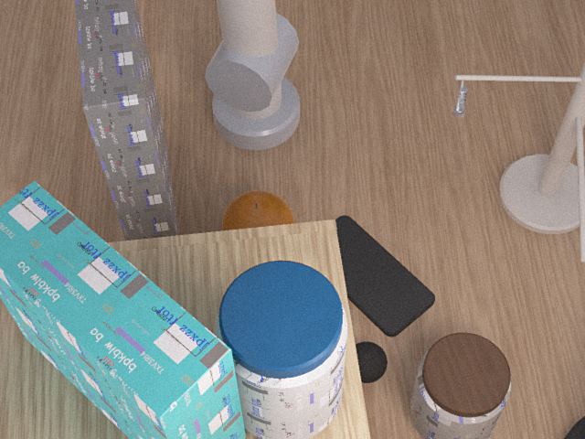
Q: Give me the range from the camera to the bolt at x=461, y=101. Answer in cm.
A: Roughly 88.3 cm from the viewpoint.
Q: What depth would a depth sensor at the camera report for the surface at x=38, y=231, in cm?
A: The surface at x=38, y=231 sits about 60.3 cm away.
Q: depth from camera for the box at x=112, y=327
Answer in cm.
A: Depth: 56.3 cm.
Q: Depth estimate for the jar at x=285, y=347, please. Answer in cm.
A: Close to 58.2 cm.
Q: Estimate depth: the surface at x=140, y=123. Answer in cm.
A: 79.7 cm or so.
